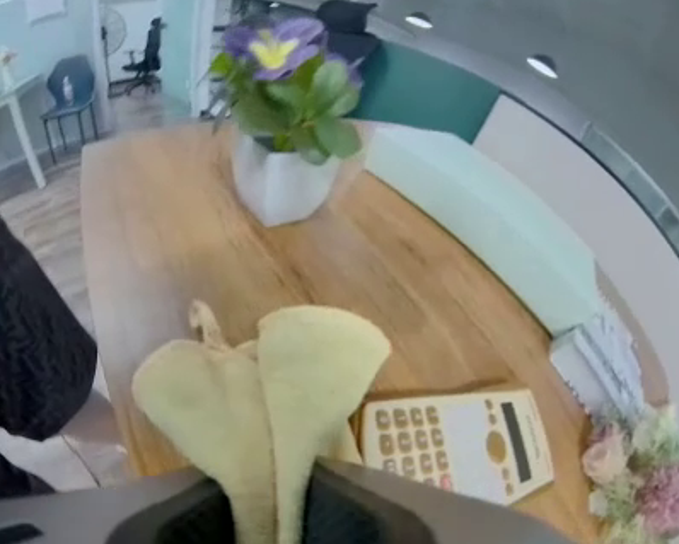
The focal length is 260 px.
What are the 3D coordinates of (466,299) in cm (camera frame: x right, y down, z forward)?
(12.4, 2.3, 24.8)

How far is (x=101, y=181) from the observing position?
0.696 ft

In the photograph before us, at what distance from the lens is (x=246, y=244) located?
0.202 m

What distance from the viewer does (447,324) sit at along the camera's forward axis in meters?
0.215

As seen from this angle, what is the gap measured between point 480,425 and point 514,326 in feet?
0.465

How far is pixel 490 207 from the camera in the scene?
0.919 feet

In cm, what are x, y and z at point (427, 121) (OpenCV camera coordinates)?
(38.0, -63.0, 105.4)

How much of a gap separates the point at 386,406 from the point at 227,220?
194 mm

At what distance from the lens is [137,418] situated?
94 millimetres

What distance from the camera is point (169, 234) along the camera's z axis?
18.6 cm

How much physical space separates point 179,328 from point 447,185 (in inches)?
12.30

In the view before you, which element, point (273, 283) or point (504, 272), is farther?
point (504, 272)

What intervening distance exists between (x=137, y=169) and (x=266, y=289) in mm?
232

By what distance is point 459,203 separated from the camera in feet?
0.992

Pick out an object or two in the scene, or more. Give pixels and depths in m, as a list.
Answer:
- wooden bench (417, 290): 0.230 m
- beige calculator (459, 440): 0.134 m
- yellow cloth (266, 386): 0.070 m

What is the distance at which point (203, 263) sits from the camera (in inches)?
6.93

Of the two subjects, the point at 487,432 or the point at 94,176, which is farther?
the point at 94,176
